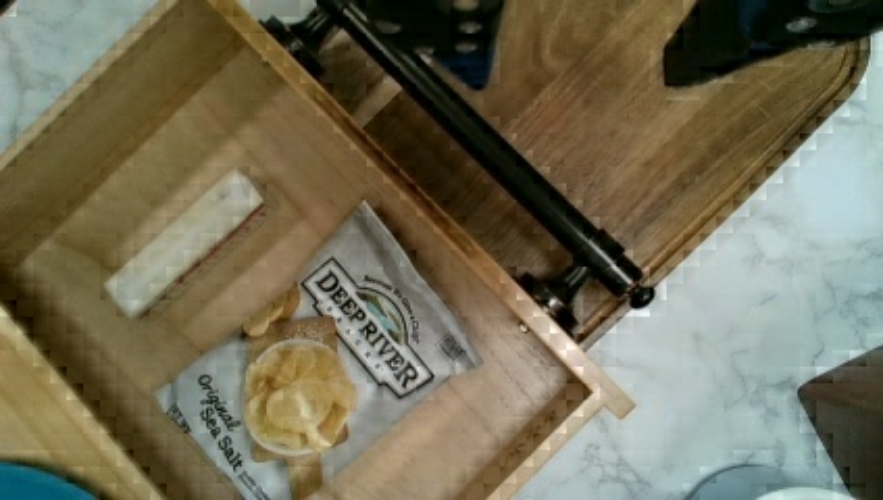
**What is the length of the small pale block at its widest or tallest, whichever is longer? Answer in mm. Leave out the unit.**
117

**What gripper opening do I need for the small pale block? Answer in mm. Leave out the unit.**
30

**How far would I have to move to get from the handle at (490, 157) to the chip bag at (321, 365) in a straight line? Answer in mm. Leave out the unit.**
164

